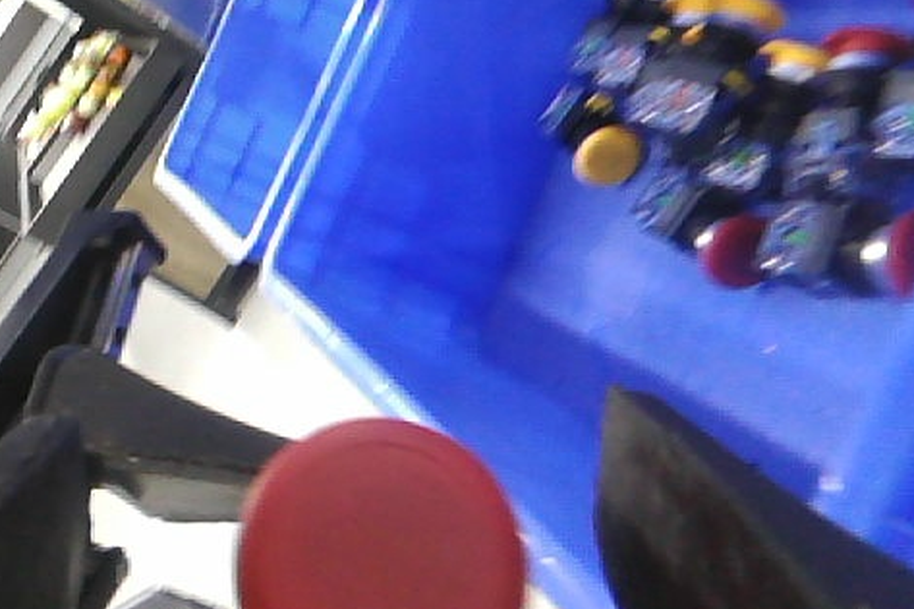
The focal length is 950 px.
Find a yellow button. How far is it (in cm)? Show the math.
Position in the image: (607, 157)
Opposite edges: (574, 155), (642, 155)
Span in the image = 642 − 574 = 68 px
Real span ≈ 3.8 cm
Distance = focal length × real span ÷ span in the image = 950 × 3.8 ÷ 68 = 53.1 cm
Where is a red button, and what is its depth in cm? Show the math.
Position in the image: (379, 536)
Opposite edges: (240, 559), (524, 559)
Span in the image = 524 − 240 = 284 px
Real span ≈ 3.5 cm
Distance = focal length × real span ÷ span in the image = 950 × 3.5 ÷ 284 = 11.7 cm
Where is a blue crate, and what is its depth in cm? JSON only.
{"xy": [484, 289], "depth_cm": 64.1}
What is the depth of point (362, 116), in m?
0.590
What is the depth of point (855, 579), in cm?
7.4
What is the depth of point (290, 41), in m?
1.035
